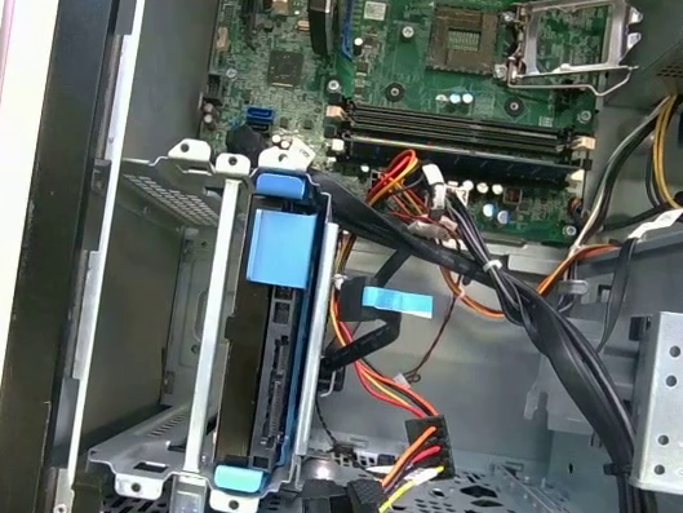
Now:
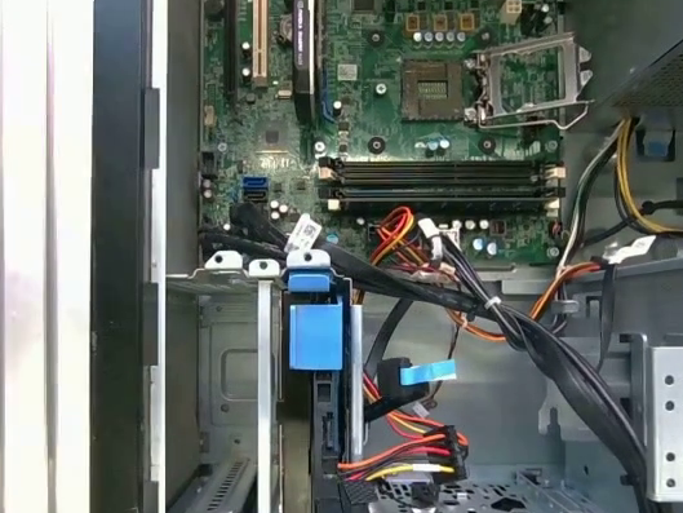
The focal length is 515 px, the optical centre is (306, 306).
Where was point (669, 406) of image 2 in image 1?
[670, 381]
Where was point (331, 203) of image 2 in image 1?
[335, 143]
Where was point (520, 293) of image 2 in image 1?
[528, 272]
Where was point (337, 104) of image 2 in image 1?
[358, 41]
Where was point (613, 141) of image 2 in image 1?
[653, 118]
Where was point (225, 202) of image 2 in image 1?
[225, 130]
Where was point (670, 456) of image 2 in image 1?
[663, 439]
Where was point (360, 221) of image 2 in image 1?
[365, 168]
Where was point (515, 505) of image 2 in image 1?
[487, 494]
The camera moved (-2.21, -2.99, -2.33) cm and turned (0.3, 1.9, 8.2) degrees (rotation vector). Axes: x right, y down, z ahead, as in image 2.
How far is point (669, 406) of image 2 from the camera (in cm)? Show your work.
In image 1: (670, 381)
Lens distortion: small
With the camera's turn undone = (670, 381) rotated by (-0.3, -1.9, -8.2) degrees = (652, 332)
Parallax in y = 332 − 406 = -74 px
Pixels from centre = 332 − 306 = 26 px
Depth = (focal length × move down − pixels from centre × move ahead) / parallax = (515 × (-2.99) − 26 × (-2.33)) / (-74) = (-1539.85 − (-60.58)) / (-74) = -1479.27 / (-74) = 20.0 cm
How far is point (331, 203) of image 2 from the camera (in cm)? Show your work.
In image 1: (335, 143)
Lens distortion: small
With the camera's turn undone = (335, 143) rotated by (-0.3, -1.9, -8.2) degrees = (295, 145)
Parallax in y = 145 − 203 = -58 px
Pixels from centre = 145 − 306 = -161 px
Depth = (focal length × move down − pixels from centre × move ahead) / parallax = (515 × (-2.99) − (-161) × (-2.33)) / (-58) = (-1539.85 − 375.13) / (-58) = -1914.98 / (-58) = 33.0 cm
